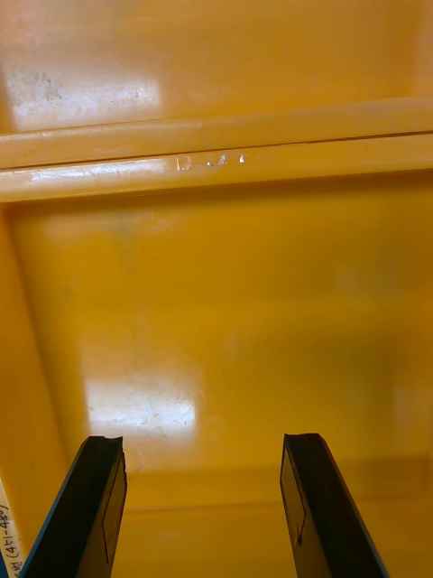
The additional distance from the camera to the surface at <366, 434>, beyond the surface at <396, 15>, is 82 millimeters.
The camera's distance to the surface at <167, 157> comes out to 163 millimeters.
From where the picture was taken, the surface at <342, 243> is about 238 millimeters away.
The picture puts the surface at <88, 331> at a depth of 262 millimeters.
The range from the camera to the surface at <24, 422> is 246 millimeters.
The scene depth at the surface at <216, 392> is 274 millimeters.
